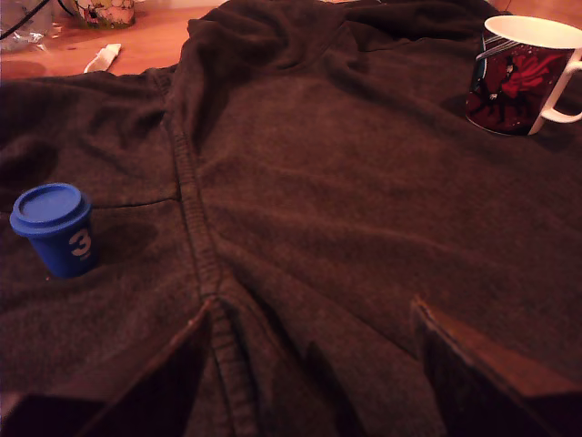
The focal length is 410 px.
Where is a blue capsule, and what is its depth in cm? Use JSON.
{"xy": [55, 228], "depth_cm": 19.6}
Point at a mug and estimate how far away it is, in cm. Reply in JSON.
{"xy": [519, 77], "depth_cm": 33.3}
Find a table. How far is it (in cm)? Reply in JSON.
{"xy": [145, 47], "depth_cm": 48.2}
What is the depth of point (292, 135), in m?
0.346
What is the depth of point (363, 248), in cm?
24.7
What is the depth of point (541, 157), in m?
0.335
